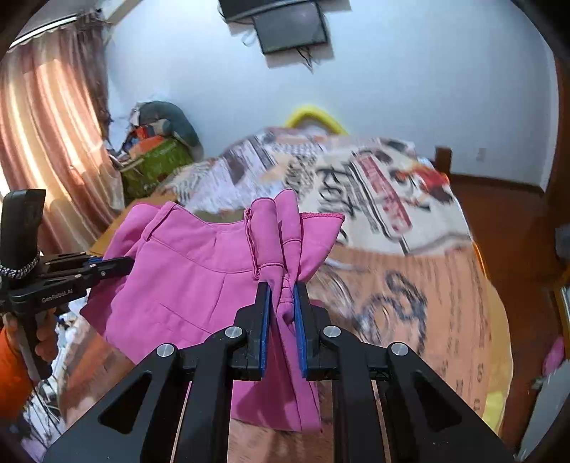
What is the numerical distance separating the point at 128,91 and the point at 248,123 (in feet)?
4.27

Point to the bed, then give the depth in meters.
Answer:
[410, 271], 0.261 meters

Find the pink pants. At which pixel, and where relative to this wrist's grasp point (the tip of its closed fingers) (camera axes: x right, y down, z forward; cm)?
(185, 285), offset (-7.9, 0.5, 4.1)

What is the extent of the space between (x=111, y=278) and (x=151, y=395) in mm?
193

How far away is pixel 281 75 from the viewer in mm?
1113

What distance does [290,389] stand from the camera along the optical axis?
100mm

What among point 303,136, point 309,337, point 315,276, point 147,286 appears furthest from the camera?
point 303,136

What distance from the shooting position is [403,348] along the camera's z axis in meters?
0.06

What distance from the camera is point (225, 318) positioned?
0.14 metres

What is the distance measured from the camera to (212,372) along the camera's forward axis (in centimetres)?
5.6

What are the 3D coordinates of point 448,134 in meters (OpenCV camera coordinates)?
(1.128, -0.678, 1.016)

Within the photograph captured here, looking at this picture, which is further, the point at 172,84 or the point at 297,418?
the point at 172,84

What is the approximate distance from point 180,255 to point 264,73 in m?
1.41

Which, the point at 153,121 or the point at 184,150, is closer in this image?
the point at 153,121

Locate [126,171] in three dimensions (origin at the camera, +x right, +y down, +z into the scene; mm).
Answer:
(-1188, -507, 1362)

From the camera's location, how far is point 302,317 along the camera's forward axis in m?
0.09

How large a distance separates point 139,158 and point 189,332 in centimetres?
158.5

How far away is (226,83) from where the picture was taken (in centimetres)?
121.9

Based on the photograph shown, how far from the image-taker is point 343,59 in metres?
0.94
